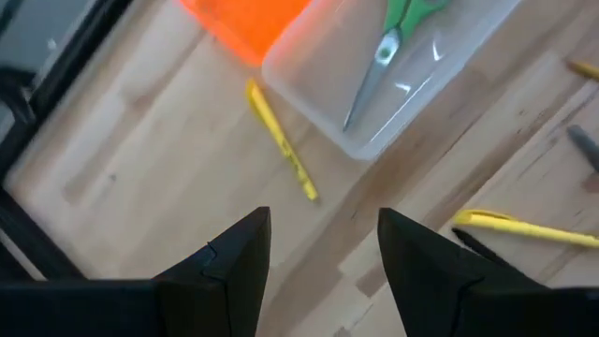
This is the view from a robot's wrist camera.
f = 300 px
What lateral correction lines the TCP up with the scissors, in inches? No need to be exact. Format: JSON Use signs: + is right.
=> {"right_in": 3}
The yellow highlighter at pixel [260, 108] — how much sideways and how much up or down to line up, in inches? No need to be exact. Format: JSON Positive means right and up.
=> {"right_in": -2, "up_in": 0}
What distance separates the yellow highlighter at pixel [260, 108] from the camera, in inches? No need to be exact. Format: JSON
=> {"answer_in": 12}
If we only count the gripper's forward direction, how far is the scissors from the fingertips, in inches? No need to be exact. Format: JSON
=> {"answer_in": 8}
